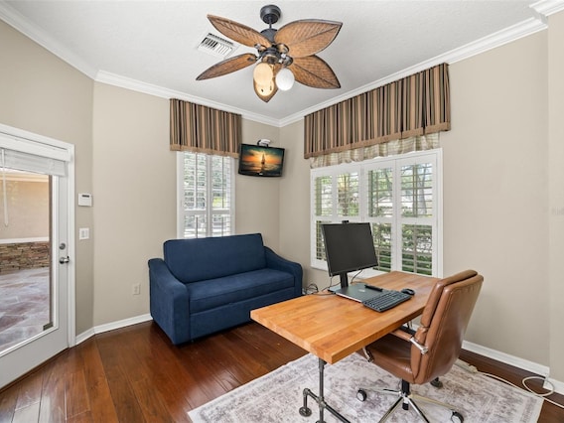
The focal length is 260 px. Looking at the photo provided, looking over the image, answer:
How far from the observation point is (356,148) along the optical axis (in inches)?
132

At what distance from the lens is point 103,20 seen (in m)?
1.98

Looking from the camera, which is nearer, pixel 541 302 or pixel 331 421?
pixel 331 421

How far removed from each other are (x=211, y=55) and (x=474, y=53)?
247cm

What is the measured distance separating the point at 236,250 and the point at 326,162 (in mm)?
1785

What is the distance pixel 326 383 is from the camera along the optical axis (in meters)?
2.00

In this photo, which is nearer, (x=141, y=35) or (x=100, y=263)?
(x=141, y=35)

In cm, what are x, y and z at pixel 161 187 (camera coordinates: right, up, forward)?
(-155, 31, 322)

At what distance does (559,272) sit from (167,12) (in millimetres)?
3496

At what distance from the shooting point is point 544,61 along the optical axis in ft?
7.17

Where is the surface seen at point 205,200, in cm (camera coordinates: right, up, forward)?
(-109, 16, 359)

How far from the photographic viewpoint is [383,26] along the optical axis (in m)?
2.16

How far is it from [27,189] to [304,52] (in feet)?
8.15

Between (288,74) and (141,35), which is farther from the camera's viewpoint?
(141,35)

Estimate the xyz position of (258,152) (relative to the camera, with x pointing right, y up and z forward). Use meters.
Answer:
(-0.37, 0.91, 3.96)

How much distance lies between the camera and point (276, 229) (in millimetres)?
4426

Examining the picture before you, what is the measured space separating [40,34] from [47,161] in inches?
41.2

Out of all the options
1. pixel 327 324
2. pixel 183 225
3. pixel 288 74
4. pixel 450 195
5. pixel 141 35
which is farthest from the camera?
pixel 183 225

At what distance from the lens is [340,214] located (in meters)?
3.64

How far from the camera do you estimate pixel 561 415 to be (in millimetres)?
1773

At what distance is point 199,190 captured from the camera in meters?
3.54

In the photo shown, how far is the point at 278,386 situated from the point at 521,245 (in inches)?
91.4

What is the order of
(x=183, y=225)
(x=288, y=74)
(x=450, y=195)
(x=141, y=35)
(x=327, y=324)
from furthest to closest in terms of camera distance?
(x=183, y=225) → (x=450, y=195) → (x=141, y=35) → (x=288, y=74) → (x=327, y=324)
